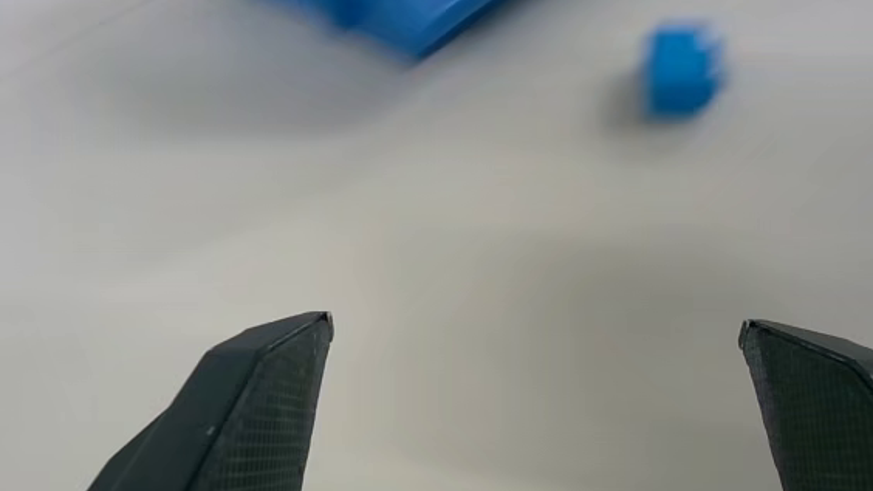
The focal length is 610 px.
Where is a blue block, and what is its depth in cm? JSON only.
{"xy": [680, 68], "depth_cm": 19.2}
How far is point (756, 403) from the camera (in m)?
0.10
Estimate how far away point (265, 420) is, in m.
0.07
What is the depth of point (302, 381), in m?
0.09
